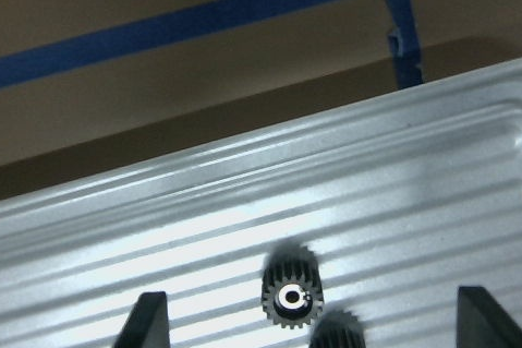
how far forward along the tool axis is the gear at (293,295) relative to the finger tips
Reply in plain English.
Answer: Along the gripper's pointing direction, the gear at (293,295) lies ahead of the fingertips by 0.017m.
